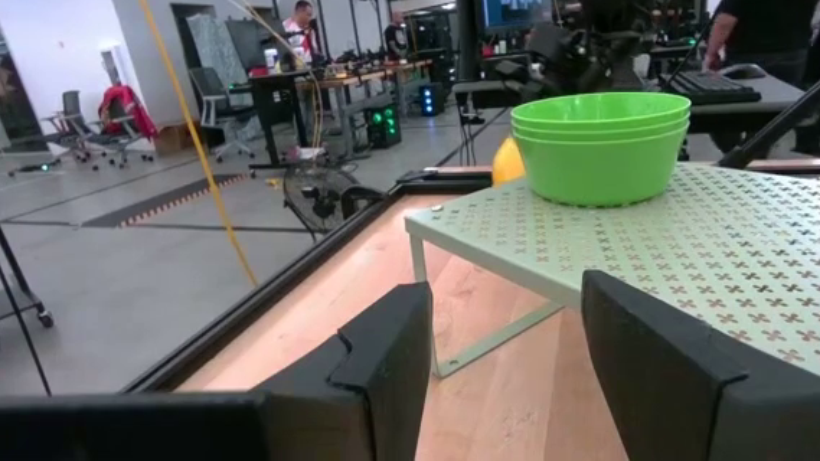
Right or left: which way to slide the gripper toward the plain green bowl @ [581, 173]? right
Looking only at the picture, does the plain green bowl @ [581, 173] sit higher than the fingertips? yes
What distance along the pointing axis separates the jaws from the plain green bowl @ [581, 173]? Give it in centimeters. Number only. 18
